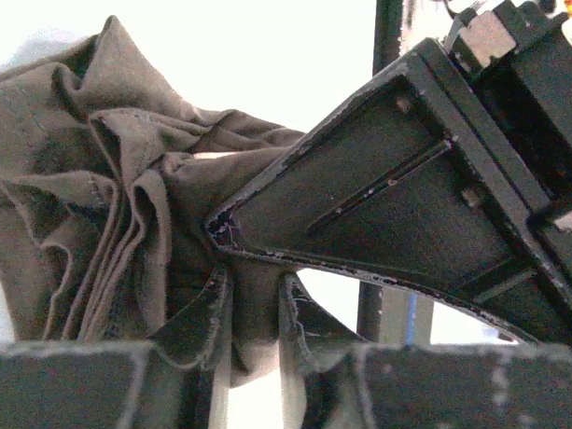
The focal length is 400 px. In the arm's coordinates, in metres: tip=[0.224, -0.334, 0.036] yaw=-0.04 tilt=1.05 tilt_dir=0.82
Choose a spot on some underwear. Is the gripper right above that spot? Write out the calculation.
Underwear: pixel (71, 177)
Spot straight below the gripper: (207, 262)
Gap right in the picture ≈ -0.062 m
Gap up in the picture ≈ 0.039 m
Picture right, in the arm's axes = (cos(yaw), sin(yaw)) = (cos(-0.04), sin(-0.04)) = (0.999, -0.040)
Picture up, in the arm's axes = (-sin(yaw), cos(yaw)) = (0.040, 0.999)
Move = gap right * picture right + gap up * picture up = -0.062 * (0.999, -0.040) + 0.039 * (0.040, 0.999) = (-0.060, 0.041) m
New position = tip + move = (0.224, -0.334) + (-0.060, 0.041) = (0.164, -0.293) m
Length of the move = sqrt((-0.060)^2 + 0.041^2) = 0.073 m
Lined up (within 0.02 m)? 0.073 >= 0.02, so no
